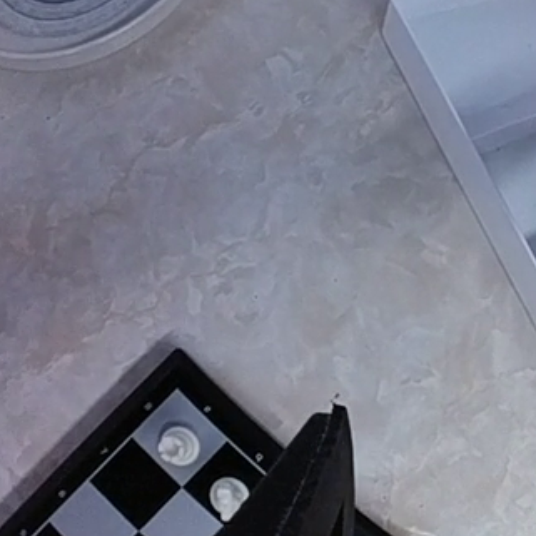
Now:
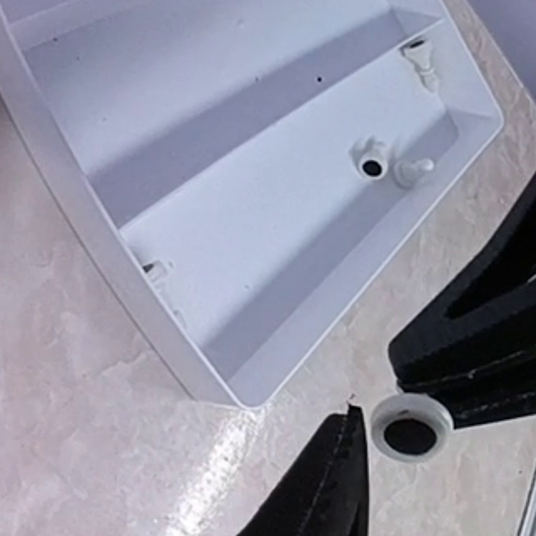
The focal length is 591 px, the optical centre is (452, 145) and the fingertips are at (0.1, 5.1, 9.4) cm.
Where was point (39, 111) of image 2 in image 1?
[490, 194]
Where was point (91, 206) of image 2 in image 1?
[526, 259]
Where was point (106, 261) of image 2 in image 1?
[530, 298]
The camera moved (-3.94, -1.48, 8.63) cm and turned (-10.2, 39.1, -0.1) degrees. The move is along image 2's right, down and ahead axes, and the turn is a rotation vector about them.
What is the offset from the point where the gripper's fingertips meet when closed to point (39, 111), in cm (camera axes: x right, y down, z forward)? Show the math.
In image 1: (490, 194)
Lens distortion: too large to triangulate
Depth by eye ~ 16.1 cm
Right of the camera ~ -13.6 cm
Down from the camera ~ -1.1 cm
Offset = (right, down, depth) - fingertips = (-13.6, -1.1, 16.1) - (0.1, 5.1, 9.4) = (-13.7, -6.2, 6.7) cm
Between the fingers? no
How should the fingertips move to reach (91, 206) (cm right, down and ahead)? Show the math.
In image 1: (526, 259)
Lens distortion: too large to triangulate
Depth by eye ~ 16.8 cm
Right of the camera ~ -11.8 cm
Down from the camera ~ 2.0 cm
Offset = (right, down, depth) - fingertips = (-11.8, 2.0, 16.8) - (0.1, 5.1, 9.4) = (-11.9, -3.1, 7.4) cm
Between the fingers? no
